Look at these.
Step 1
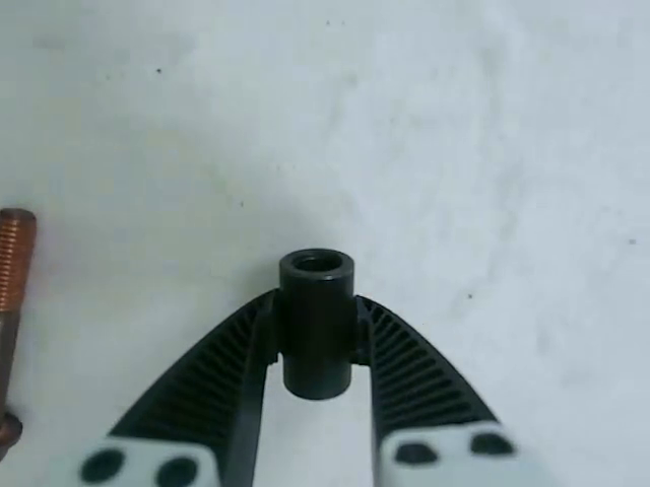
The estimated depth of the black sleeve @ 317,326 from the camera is 12 centimetres.
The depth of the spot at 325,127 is 12 centimetres.
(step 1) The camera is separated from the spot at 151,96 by 12 centimetres.
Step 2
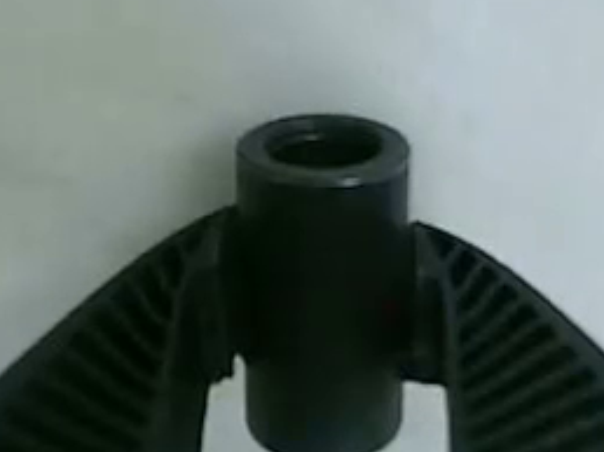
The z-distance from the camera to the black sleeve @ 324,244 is 12 centimetres.
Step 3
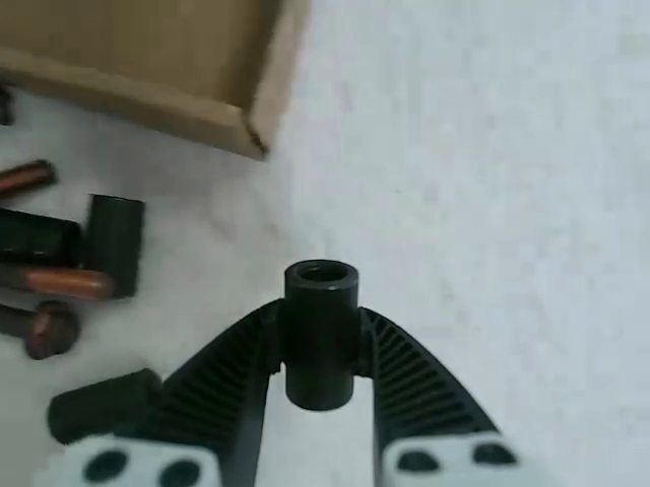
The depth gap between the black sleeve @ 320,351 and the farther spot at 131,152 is 5 centimetres.
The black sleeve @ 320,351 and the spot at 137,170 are 10 centimetres apart.
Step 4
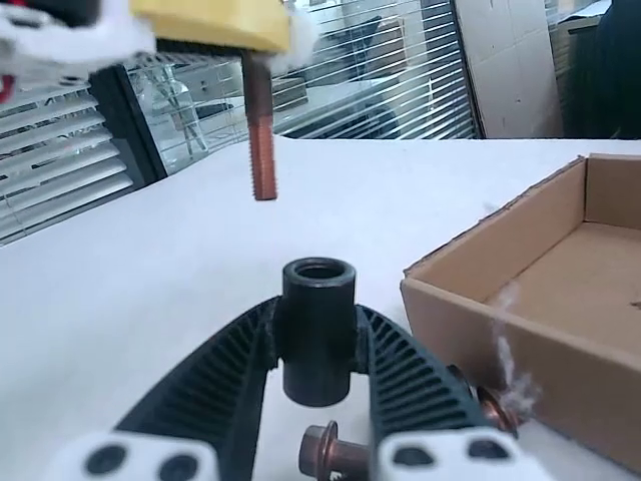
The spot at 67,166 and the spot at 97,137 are 6 centimetres apart.
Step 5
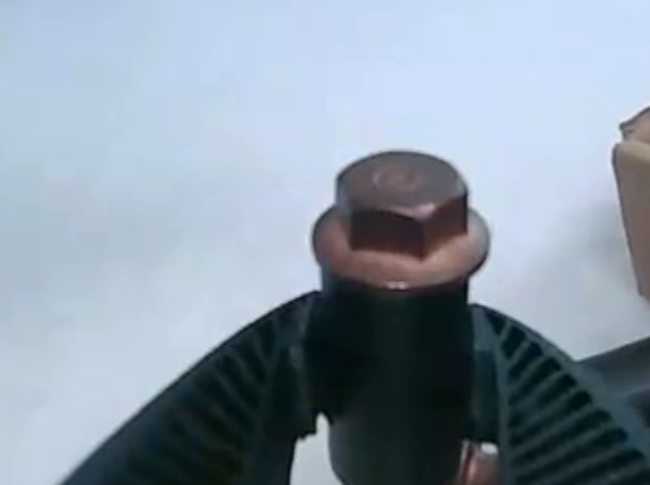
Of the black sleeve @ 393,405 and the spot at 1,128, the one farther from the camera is the spot at 1,128.
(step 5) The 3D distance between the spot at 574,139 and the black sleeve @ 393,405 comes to 18 centimetres.
